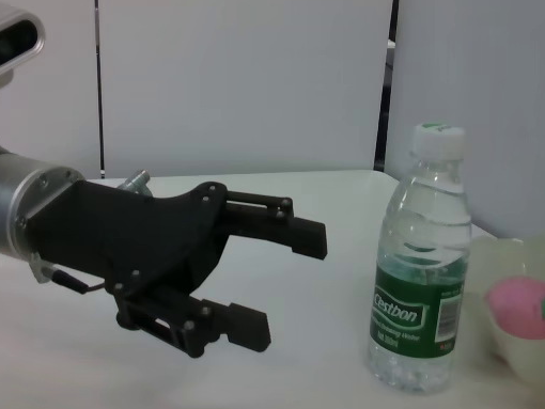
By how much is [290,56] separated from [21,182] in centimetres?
61.2

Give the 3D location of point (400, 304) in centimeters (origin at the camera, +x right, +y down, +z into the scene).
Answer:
(8.3, 6.6, 42.1)

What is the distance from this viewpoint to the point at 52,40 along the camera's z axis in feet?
2.706

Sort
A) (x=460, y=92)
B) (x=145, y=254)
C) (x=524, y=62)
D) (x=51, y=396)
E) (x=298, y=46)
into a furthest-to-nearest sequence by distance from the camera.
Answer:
(x=298, y=46)
(x=460, y=92)
(x=524, y=62)
(x=51, y=396)
(x=145, y=254)

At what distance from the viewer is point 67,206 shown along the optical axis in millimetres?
361

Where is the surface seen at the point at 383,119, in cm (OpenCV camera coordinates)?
(17.2, -13.3, 100.0)

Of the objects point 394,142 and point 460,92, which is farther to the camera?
point 394,142

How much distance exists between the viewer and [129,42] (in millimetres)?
856

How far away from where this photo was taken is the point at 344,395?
434 millimetres

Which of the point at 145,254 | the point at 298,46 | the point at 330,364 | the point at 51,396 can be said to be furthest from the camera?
the point at 298,46

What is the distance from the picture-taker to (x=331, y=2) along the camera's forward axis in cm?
90.0

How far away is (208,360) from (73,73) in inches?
20.38

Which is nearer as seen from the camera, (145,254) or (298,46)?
(145,254)

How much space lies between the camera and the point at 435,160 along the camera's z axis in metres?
0.403

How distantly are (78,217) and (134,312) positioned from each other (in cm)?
6.2

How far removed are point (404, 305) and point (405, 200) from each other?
2.71 inches

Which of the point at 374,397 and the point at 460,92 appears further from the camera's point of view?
the point at 460,92

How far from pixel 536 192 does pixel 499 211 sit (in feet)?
0.228

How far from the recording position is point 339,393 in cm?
43.7

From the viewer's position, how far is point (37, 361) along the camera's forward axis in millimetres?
456

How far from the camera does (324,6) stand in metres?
0.899

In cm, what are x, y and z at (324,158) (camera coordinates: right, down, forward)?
(7.9, -7.0, 98.2)

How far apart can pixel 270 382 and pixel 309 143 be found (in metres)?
0.571
